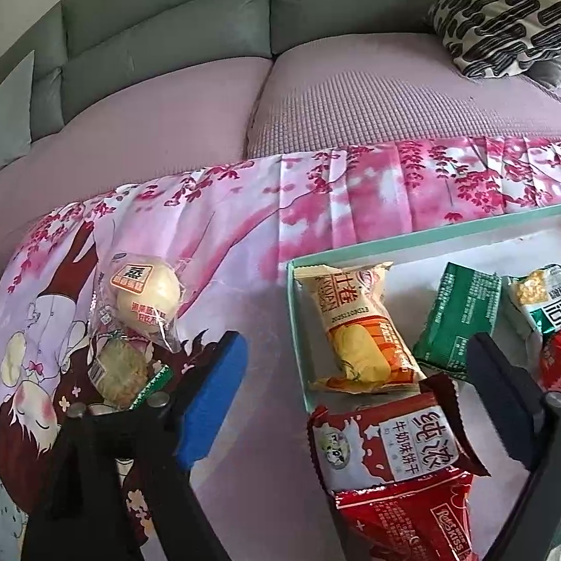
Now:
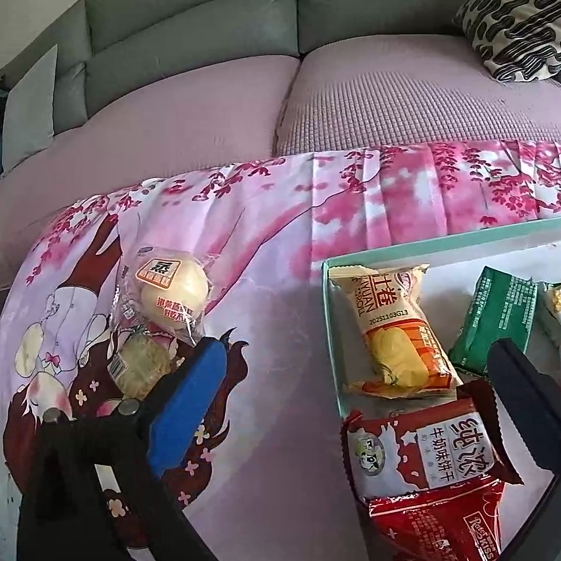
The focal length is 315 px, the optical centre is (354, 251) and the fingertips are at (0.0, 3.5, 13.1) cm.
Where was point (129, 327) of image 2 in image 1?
[106, 332]
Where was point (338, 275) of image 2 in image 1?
[302, 275]
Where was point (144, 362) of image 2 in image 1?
[122, 366]
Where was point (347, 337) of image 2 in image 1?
[313, 335]
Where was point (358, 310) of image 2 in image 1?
[321, 309]
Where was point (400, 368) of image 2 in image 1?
[362, 364]
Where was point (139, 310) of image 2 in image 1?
[115, 315]
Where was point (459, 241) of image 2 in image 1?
[423, 238]
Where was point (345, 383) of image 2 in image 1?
[311, 380]
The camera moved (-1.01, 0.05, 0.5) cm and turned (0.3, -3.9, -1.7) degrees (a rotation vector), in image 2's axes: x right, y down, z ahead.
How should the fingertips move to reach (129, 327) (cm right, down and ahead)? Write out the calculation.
Same point in image 1: (106, 332)
Lens distortion: too large to triangulate
Depth ≈ 20.5 cm
Right of the camera ≈ -18.6 cm
Down from the camera ≈ 6.2 cm
From the fingertips = (right, down, depth) − fingertips = (-18.6, 6.2, 20.5) − (0.0, 3.5, 13.1) = (-18.6, 2.7, 7.4) cm
Between the fingers? no
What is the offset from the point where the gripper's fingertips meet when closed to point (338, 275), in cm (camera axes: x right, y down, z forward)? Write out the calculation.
Same point in image 1: (302, 275)
Lens distortion: small
With the camera's turn undone = (302, 275) rotated by (-0.3, 3.9, 1.7) degrees = (323, 275)
Parallax in x = 323 − 338 = -15 px
Pixels from centre = 323 − 354 = -31 px
Depth = (focal length × move right − pixels from centre × move ahead) / parallax = (315 × (-1.01) − (-31) × 0.5) / (-15) = (-318.15 − (-15.5)) / (-15) = -302.65 / (-15) = 20.2 cm
Right of the camera = (x − centre x) × depth / focal length = (338 − 354) × 20.2 / 315 = -1.0 cm
Down from the camera = (y − centre y) × depth / focal length = (275 − 251) × 20.2 / 315 = 1.5 cm
From the fingertips = (right, down, depth) − fingertips = (-1.0, 1.5, 20.2) − (0.0, 3.5, 13.1) = (-1.0, -2.0, 7.1) cm
Between the fingers? no
